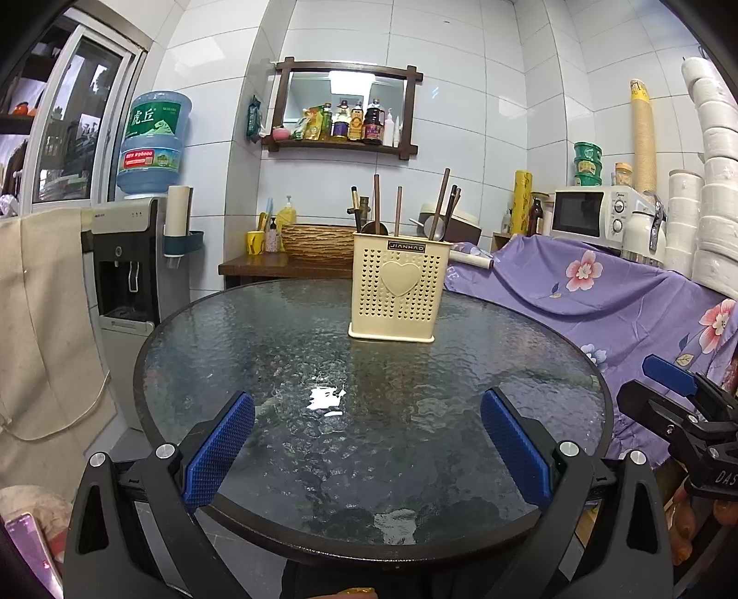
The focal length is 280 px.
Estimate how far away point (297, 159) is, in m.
1.25
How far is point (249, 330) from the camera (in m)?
0.41
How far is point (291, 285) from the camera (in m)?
0.71
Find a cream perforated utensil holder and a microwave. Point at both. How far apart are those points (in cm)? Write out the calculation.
Cream perforated utensil holder: at (396, 290), depth ≈ 40.4 cm
Microwave: at (595, 212), depth ≈ 78.6 cm
Gap across the image ≈ 91.1 cm
Depth gap = 78.6 - 40.4 = 38.2 cm
Straight-line distance = √(gap across the image² + depth gap²) = √(91.1² + 38.2²) = 98.8 cm
